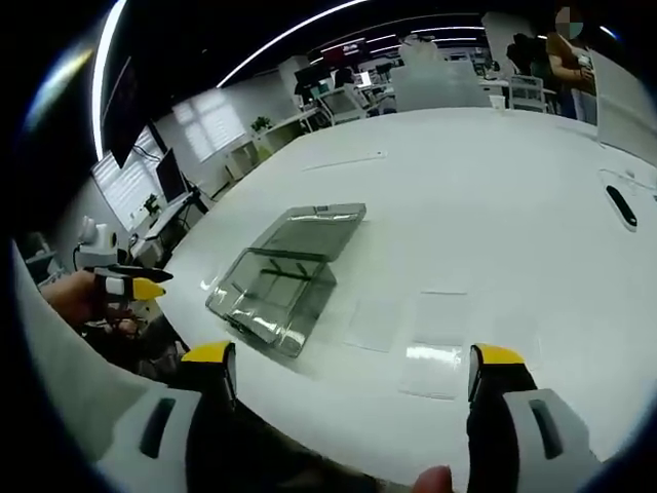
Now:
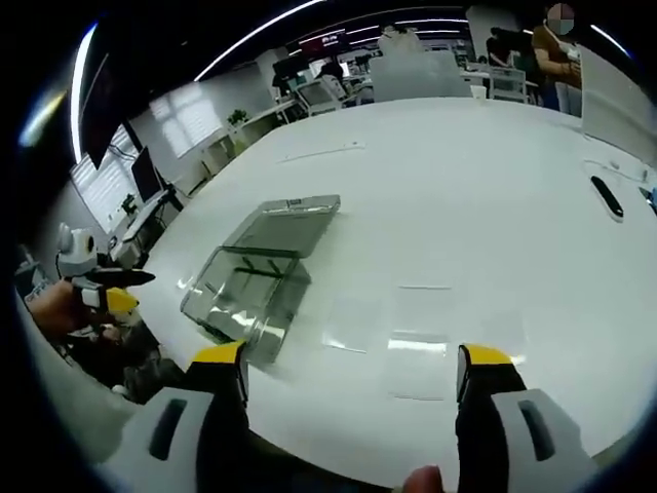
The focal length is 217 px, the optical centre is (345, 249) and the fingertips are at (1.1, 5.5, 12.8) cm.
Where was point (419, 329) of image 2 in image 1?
[437, 332]
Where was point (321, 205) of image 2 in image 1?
[347, 213]
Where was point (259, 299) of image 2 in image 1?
[286, 299]
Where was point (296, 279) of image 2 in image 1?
[322, 282]
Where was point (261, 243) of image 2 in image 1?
[288, 247]
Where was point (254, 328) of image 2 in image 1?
[278, 327]
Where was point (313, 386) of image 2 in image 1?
[335, 383]
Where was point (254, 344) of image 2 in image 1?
[277, 342]
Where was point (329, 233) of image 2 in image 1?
[354, 239]
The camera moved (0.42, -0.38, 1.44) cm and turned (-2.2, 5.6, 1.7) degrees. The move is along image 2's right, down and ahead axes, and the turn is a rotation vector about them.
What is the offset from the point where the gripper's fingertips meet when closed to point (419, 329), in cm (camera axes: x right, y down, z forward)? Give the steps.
Same point in image 1: (437, 332)
Lens distortion: too large to triangulate
Depth ≈ 17.8 cm
Right of the camera ≈ 6.7 cm
Down from the camera ≈ 7.2 cm
Offset = (right, down, depth) − fingertips = (6.7, 7.2, 17.8) − (1.1, 5.5, 12.8) = (5.6, 1.7, 5.0) cm
Would the fingertips close on that exact spot? no
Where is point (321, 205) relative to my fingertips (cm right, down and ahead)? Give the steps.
Same point in image 1: (347, 213)
Lens distortion: small
Corrected for the turn = (347, 213) rotated by (2.2, -5.6, -1.7) degrees = (324, 204)
Parallax in x = 324 − 321 = 3 px, too small to triangulate
Depth ≈ 31.4 cm
Right of the camera = (x − centre x) × depth / focal length = (321 − 345) × 31.4 / 217 = -3.5 cm
Down from the camera = (y − centre y) × depth / focal length = (205 − 249) × 31.4 / 217 = -6.4 cm
Offset = (right, down, depth) − fingertips = (-3.5, -6.4, 31.4) − (1.1, 5.5, 12.8) = (-4.6, -11.9, 18.6) cm
Would the fingertips close on that exact spot? no
